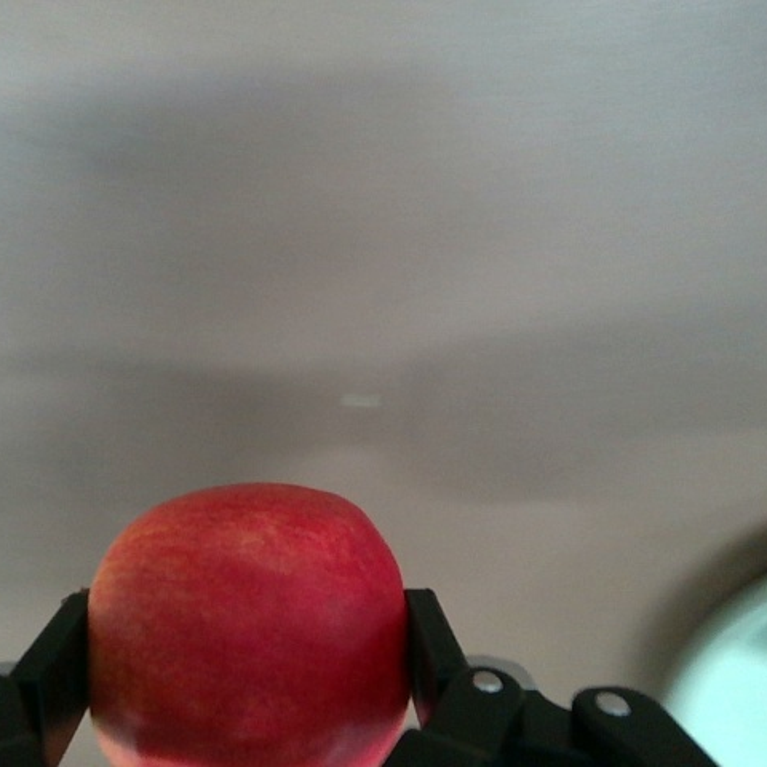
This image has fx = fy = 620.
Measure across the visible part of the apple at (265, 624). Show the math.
Real size ~ 7.0 cm
Edge pixels: (88, 624), (406, 624)
Size in the image = 406 - 88 = 318 px
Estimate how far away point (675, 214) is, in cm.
20.3
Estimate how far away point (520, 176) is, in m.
0.205
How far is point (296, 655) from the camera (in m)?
0.120
